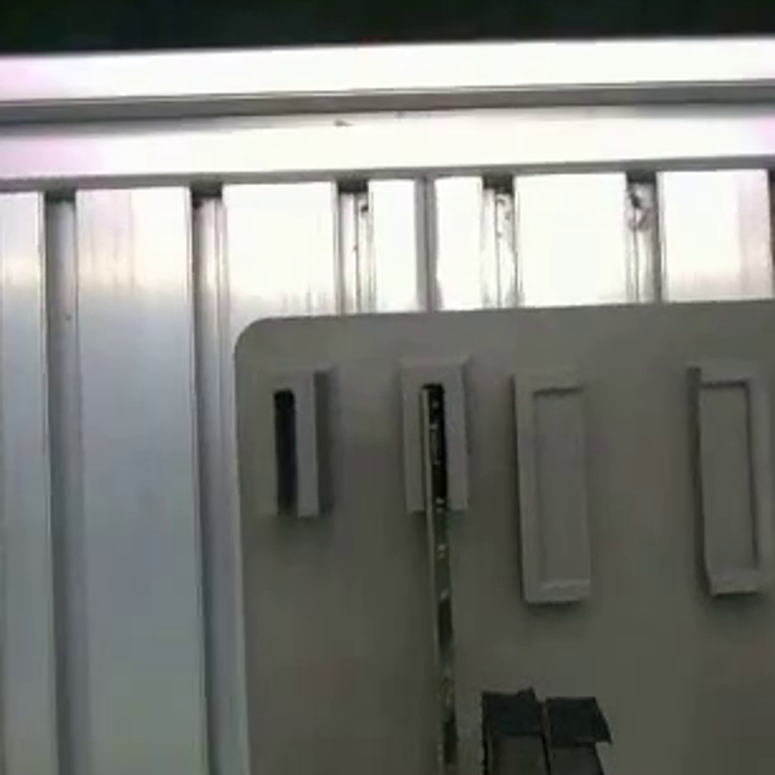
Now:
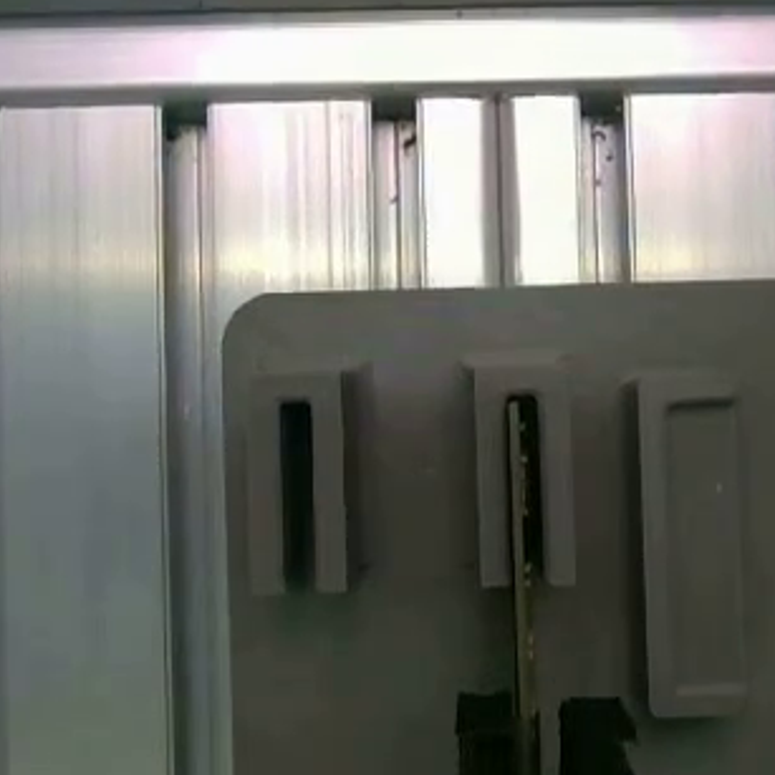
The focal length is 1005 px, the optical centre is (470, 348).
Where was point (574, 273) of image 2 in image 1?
[479, 299]
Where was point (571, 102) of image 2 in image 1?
[477, 180]
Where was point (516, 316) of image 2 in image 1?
[434, 331]
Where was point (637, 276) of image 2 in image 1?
[523, 300]
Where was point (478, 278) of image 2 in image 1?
[412, 303]
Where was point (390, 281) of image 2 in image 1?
[351, 306]
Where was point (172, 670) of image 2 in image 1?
[202, 579]
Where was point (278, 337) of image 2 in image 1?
[273, 348]
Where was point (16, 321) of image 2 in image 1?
[90, 338]
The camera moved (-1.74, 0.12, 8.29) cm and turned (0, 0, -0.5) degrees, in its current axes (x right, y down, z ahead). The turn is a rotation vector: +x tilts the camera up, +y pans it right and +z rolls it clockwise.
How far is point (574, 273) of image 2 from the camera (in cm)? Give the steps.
In image 1: (479, 299)
Lens distortion: small
With the camera's turn undone = (479, 299) rotated by (0, 0, 0.5) degrees = (479, 299)
Shift in x = 479 - 574 = -95 px
Pixels from centre = 479 - 470 = 9 px
Depth = (focal length * move right - pixels from centre * move ahead) / shift = (1005 * (-1.74) - 9 * 8.29) / (-95) = (-1748.7 - 74.61) / (-95) = -1823.31 / (-95) = 19.2 cm
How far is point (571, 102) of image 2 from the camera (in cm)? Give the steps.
In image 1: (477, 180)
Lens distortion: small
With the camera's turn undone = (477, 180) rotated by (0, 0, 0.5) degrees = (478, 180)
Shift in x = 478 - 571 = -93 px
Pixels from centre = 478 - 470 = 8 px
Depth = (focal length * move right - pixels from centre * move ahead) / shift = (1005 * (-1.74) - 8 * 8.29) / (-93) = (-1748.7 - 66.32) / (-93) = -1815.02 / (-93) = 19.5 cm
